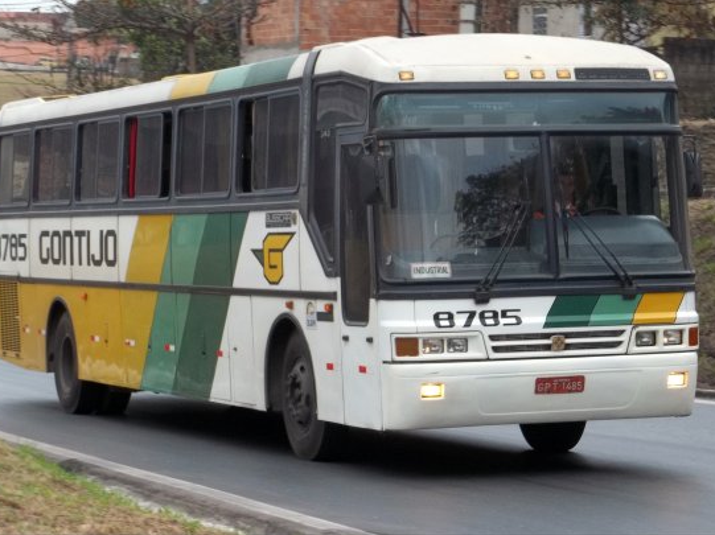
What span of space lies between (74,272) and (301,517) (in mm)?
9745

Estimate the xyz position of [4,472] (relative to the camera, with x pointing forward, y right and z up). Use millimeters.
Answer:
(10743, -2094, -1216)

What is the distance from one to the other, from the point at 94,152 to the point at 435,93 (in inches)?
279

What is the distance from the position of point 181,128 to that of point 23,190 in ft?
17.0

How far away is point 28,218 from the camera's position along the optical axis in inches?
830

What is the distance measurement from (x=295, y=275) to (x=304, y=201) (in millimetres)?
607

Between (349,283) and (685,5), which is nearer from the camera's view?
(349,283)

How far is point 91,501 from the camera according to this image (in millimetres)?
10102

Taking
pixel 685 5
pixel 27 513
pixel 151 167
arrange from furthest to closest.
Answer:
pixel 685 5
pixel 151 167
pixel 27 513

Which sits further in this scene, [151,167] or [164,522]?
[151,167]

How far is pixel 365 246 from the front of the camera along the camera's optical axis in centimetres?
1284

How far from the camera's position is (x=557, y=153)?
12927 mm

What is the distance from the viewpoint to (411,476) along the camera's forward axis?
44.0 feet

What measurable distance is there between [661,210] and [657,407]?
1.47m

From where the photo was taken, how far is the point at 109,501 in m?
10.2

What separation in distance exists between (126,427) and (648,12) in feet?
61.0

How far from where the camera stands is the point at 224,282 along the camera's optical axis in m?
15.7

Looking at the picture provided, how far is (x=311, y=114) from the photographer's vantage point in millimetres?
13968

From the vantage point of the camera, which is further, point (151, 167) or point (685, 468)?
point (151, 167)

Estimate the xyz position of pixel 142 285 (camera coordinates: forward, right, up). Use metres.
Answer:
(17.73, -2.11, -0.18)

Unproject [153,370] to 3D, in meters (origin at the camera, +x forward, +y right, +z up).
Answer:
(17.48, -1.97, -1.00)

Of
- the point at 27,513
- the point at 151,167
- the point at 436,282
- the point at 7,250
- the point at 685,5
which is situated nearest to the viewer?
the point at 27,513

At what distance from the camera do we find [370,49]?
1324 centimetres
